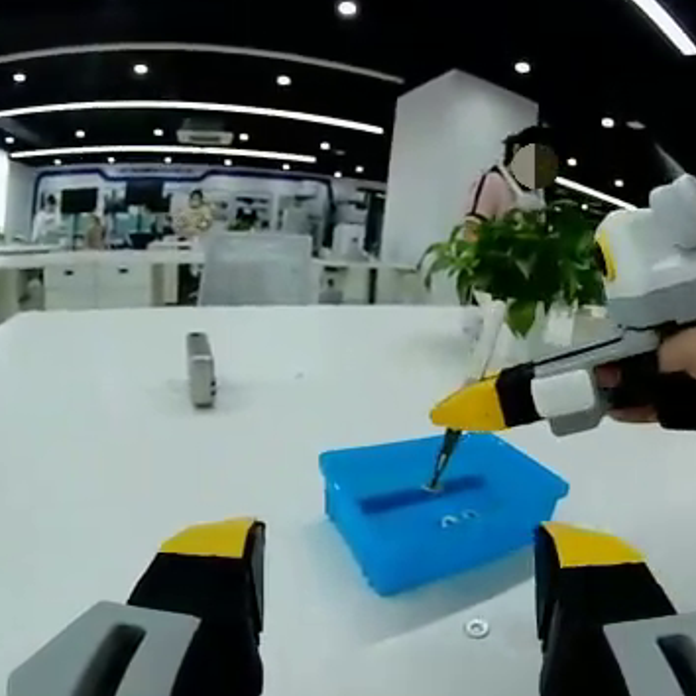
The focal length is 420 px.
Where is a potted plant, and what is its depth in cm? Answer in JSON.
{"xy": [531, 260], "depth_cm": 71.5}
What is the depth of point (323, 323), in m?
0.982
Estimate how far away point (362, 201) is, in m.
4.987
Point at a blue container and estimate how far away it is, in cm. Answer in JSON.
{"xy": [484, 522], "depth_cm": 25.2}
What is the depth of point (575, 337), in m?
0.721
